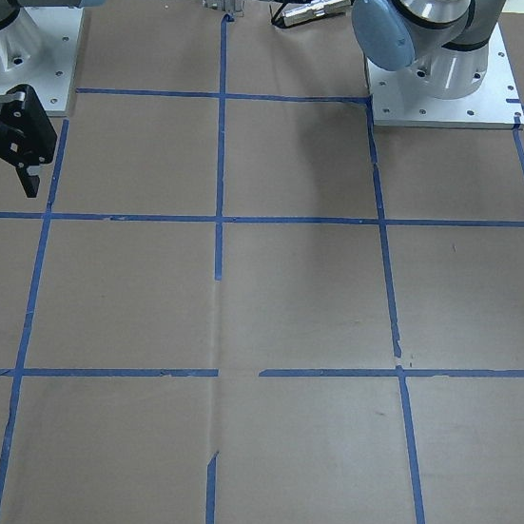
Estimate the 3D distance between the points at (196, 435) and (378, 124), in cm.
58.1
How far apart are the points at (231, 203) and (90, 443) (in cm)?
39.4
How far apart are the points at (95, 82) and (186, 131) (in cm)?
18.8
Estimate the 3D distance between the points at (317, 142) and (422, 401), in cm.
44.0
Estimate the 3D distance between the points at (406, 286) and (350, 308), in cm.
9.0
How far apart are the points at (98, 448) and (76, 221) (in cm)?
33.6
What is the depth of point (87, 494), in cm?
77.2
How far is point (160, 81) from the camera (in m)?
1.098
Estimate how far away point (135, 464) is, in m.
0.792
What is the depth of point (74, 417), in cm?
82.2
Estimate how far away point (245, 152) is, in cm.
103.5
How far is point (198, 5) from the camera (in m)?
1.181
